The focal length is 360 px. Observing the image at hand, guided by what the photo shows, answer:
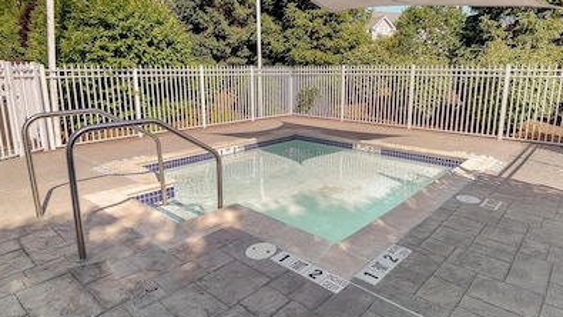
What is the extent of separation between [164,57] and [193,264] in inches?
274

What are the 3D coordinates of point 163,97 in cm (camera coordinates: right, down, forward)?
(-269, -139, 839)

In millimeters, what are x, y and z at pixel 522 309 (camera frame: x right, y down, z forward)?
(1475, 916, 2189)

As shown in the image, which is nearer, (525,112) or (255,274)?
(255,274)

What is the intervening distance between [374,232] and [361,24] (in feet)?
46.5

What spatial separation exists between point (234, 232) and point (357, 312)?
137 cm

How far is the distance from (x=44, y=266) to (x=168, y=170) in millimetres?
3559

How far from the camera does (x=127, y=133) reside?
26.3ft

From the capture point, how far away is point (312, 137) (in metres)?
8.35

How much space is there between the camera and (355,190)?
5.62m

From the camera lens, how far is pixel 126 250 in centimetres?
292

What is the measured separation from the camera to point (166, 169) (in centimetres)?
619

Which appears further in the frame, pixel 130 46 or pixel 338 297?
pixel 130 46

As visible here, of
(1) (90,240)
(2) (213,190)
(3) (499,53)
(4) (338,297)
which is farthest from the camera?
(3) (499,53)

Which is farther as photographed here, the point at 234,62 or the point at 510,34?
the point at 234,62

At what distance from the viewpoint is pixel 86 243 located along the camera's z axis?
119 inches

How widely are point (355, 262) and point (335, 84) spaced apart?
837 cm

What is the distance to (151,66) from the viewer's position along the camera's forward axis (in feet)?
27.5

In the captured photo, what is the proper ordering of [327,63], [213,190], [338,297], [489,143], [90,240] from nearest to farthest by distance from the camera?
[338,297] < [90,240] < [213,190] < [489,143] < [327,63]

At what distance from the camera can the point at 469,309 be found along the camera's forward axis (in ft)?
7.24

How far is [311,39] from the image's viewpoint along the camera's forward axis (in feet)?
49.5

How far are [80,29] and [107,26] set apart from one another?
0.53 metres

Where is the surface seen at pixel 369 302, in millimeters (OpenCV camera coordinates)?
(558, 894, 2280)
